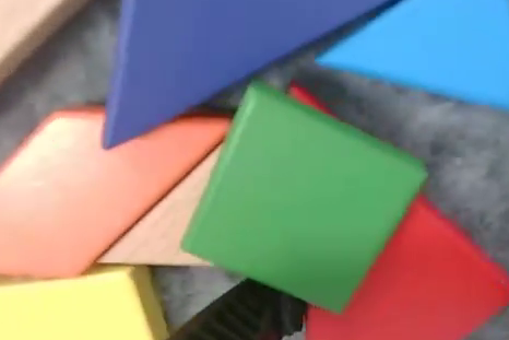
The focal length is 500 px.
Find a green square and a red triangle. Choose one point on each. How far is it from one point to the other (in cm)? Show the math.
Green square: pixel (308, 195), depth ~ 9.0 cm
Red triangle: pixel (433, 288), depth ~ 11.0 cm
Gap in the image plane ~ 3.4 cm
Depth gap = 11.0 - 9.0 = 2.0 cm
Straight-line distance = sqrt(gap in the image plane**2 + depth gap**2) = sqrt(3.4**2 + 2.0**2) = 3.9 cm
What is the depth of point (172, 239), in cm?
10.5
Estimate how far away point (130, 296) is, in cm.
11.1
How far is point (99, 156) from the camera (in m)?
0.10
